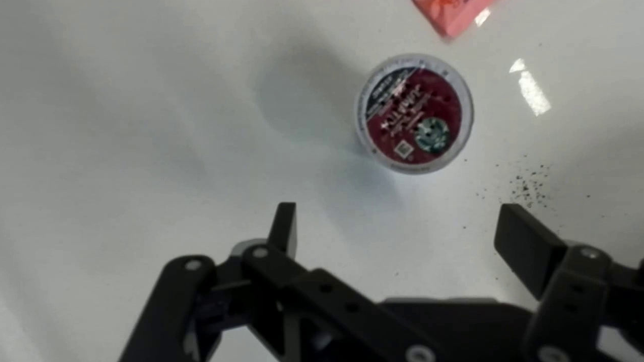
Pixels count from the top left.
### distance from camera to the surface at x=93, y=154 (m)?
0.203 metres

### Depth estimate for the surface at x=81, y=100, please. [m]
0.204 metres

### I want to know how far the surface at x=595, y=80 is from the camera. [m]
0.201 metres

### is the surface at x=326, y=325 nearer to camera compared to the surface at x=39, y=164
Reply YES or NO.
YES

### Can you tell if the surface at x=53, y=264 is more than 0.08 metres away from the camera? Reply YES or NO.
YES

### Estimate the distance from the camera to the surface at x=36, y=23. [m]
0.205 metres

